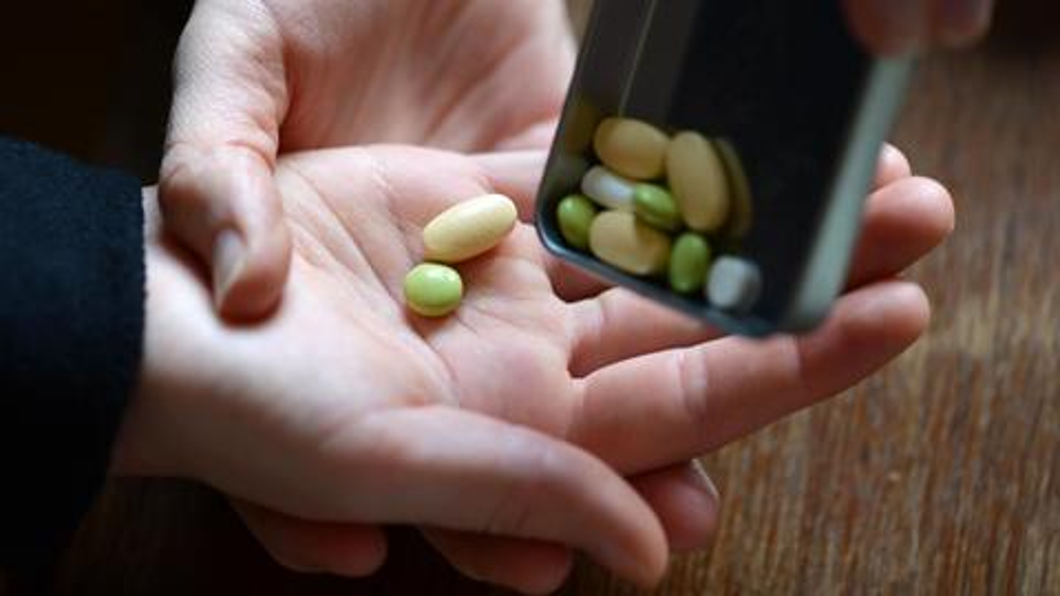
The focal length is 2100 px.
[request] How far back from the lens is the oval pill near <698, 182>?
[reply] About 394 mm
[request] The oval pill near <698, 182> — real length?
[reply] About 19 mm
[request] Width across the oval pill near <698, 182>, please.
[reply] About 11 mm
